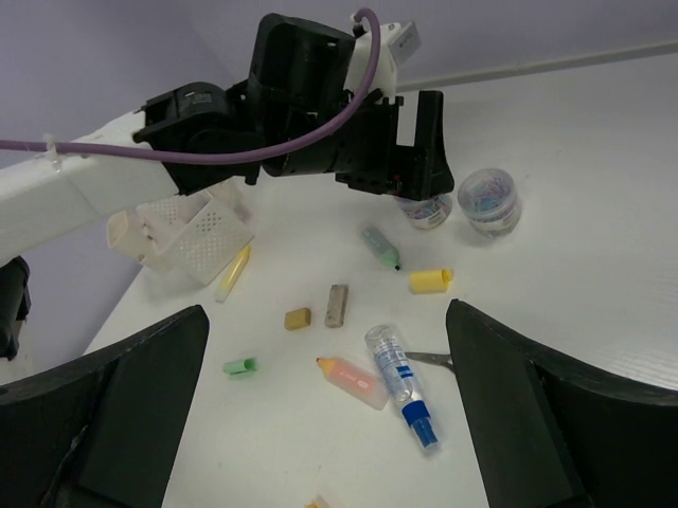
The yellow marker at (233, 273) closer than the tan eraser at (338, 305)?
No
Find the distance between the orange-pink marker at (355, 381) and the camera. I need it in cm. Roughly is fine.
It's roughly 44 centimeters from the lens.
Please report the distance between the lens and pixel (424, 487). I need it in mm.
About 361 millimeters.
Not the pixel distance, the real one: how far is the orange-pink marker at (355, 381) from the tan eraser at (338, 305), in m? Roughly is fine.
It comes to 0.10 meters.
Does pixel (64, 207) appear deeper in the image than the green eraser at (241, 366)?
No
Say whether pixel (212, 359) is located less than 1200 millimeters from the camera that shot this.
Yes
